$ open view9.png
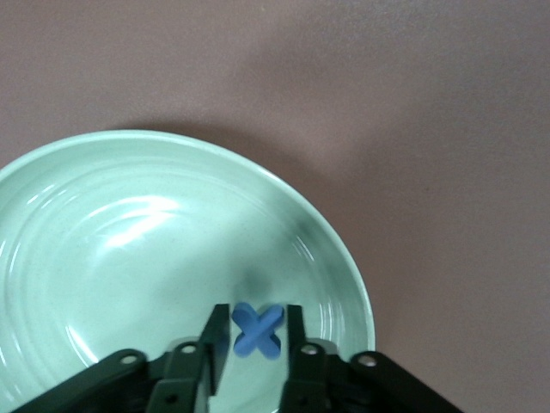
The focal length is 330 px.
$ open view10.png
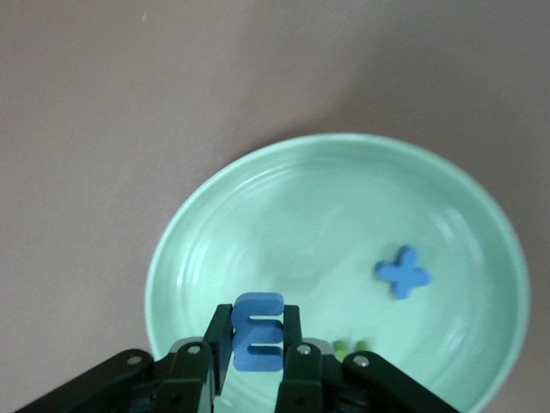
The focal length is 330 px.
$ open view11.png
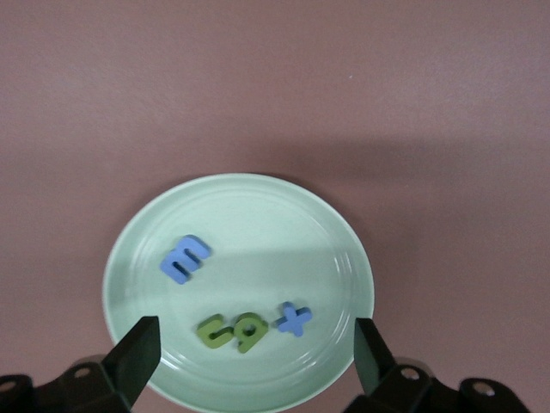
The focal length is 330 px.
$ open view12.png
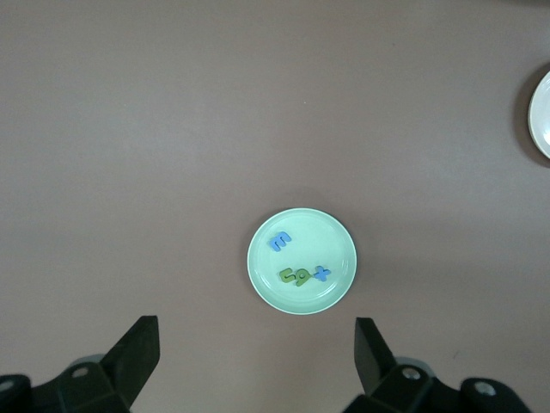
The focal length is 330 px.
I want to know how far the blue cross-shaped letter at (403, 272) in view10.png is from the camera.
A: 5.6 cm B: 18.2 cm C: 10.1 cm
B

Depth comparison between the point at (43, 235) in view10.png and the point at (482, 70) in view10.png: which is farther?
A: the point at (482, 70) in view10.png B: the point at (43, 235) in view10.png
B

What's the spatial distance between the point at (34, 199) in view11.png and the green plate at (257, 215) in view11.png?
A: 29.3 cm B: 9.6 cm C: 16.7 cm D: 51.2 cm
C

